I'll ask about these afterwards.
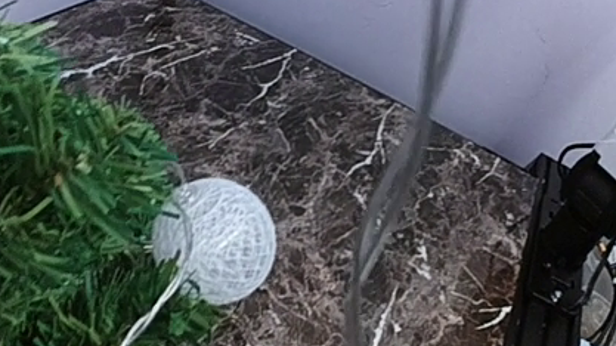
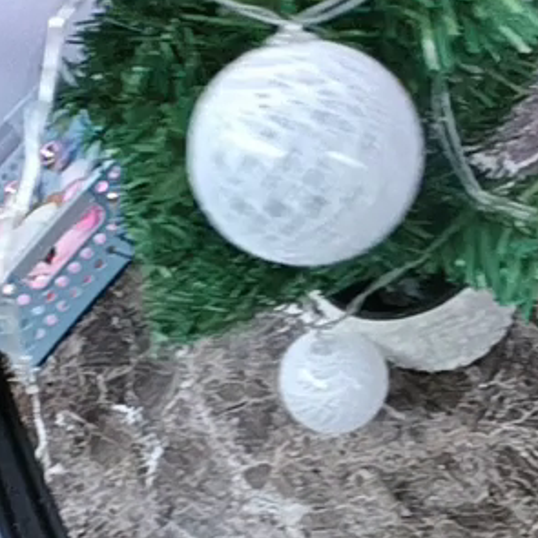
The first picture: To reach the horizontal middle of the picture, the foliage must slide right.
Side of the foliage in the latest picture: right.
